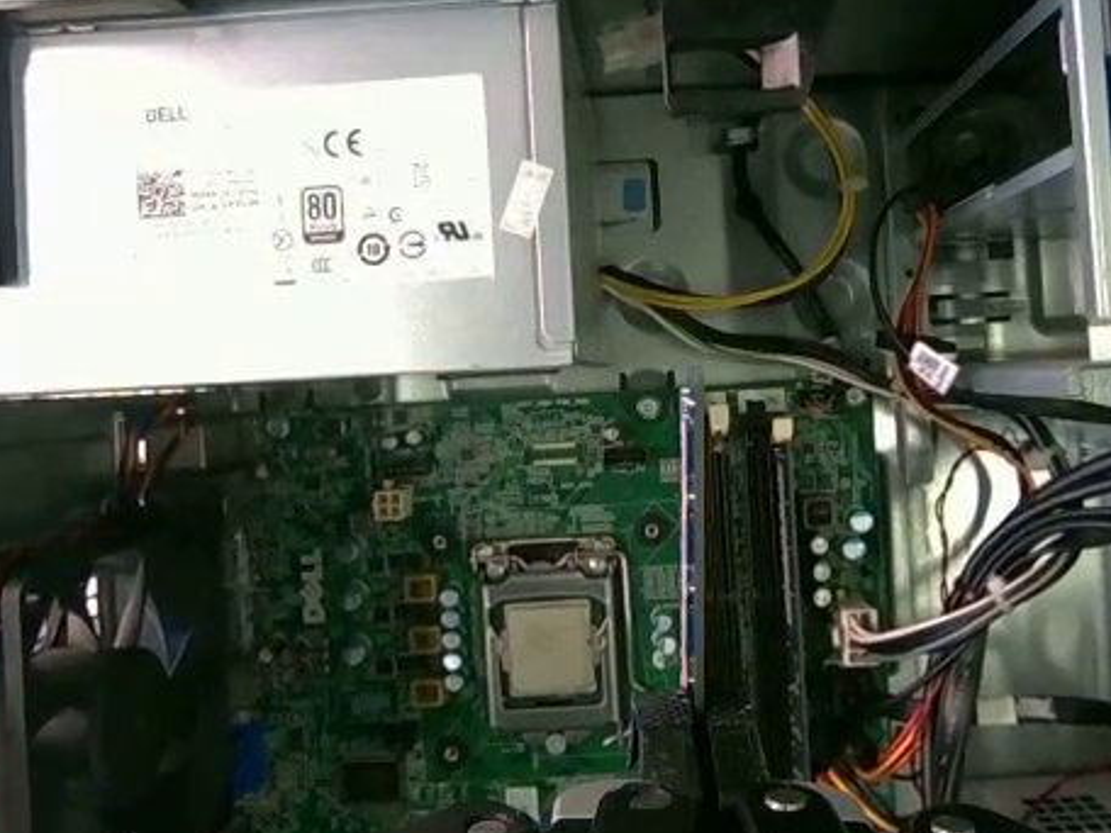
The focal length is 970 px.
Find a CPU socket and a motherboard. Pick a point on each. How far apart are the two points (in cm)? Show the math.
CPU socket: at (554, 593), depth ≈ 33.5 cm
Motherboard: at (456, 585), depth ≈ 33.8 cm
Difference in the image plane ≈ 3.4 cm
Depth difference = 33.8 − 33.5 = 0.3 cm
Total distance = √(difference in the image plane² + depth difference²) = √(3.4² + 0.3²) = 3.4 cm
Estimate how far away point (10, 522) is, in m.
0.231
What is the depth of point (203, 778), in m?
0.279
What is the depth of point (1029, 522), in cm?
27.8
